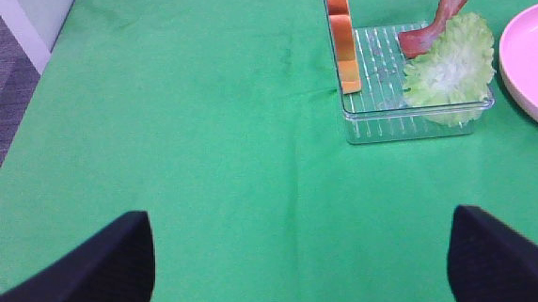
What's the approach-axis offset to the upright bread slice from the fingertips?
32.1cm.
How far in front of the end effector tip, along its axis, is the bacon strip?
40.5cm.
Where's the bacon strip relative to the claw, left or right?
Right.
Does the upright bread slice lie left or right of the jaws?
Right.
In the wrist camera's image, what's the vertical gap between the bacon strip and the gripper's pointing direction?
Up 0.6cm.
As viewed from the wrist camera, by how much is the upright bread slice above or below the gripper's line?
Up 1.0cm.
